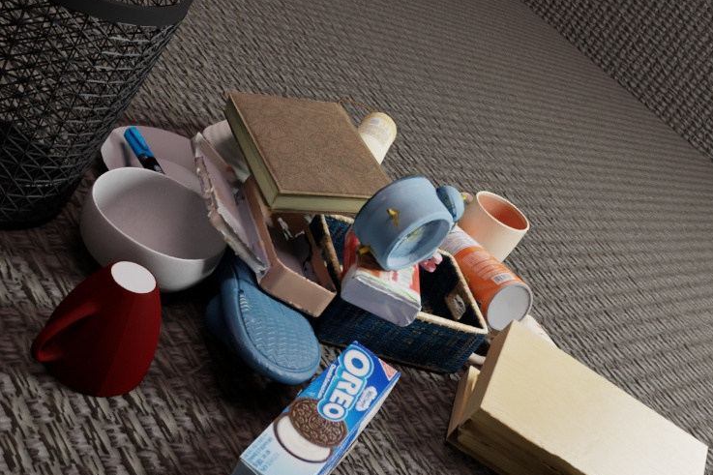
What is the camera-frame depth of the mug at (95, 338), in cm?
68.3
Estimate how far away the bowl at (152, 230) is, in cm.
82.1
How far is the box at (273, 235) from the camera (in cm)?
88.1
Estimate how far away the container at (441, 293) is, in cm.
96.6
